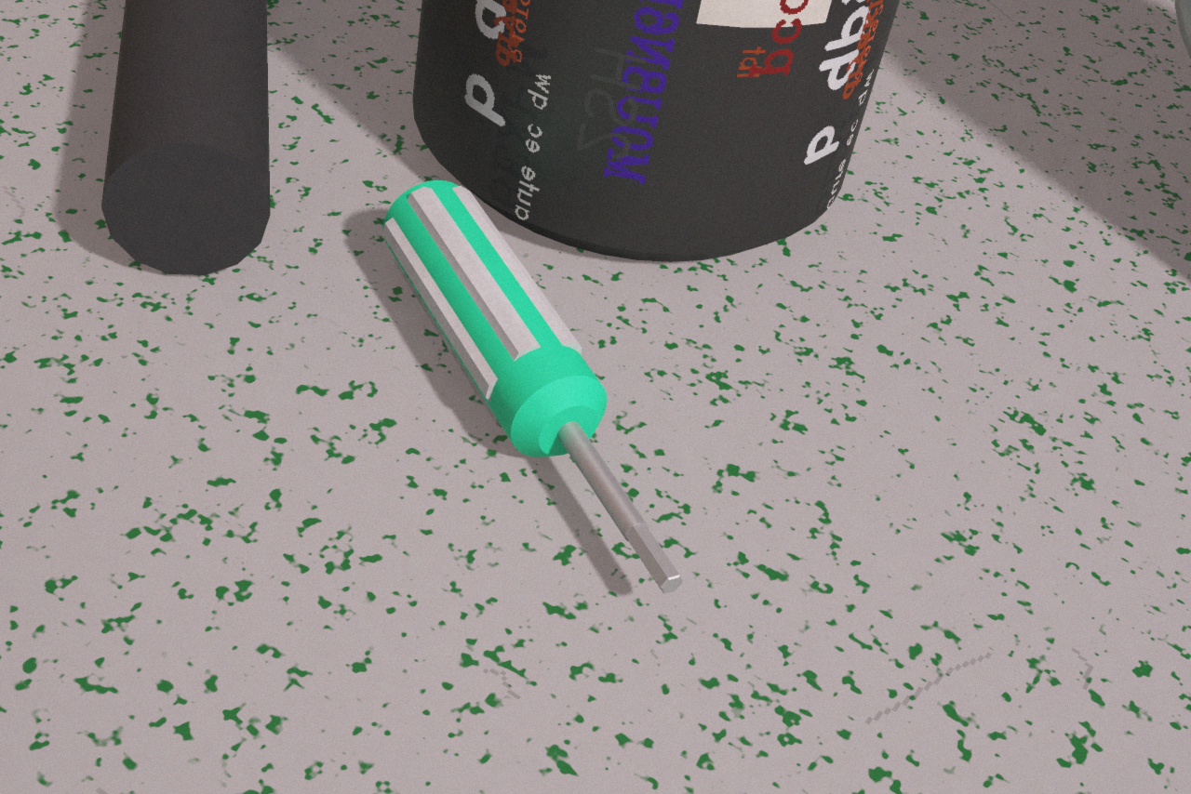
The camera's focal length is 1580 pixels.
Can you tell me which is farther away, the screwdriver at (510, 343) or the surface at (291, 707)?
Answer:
The screwdriver at (510, 343) is deeper.
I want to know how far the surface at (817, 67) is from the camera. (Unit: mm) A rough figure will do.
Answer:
Its depth is about 251 mm.
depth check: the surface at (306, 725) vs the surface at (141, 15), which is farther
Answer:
I'd go with the surface at (141, 15).
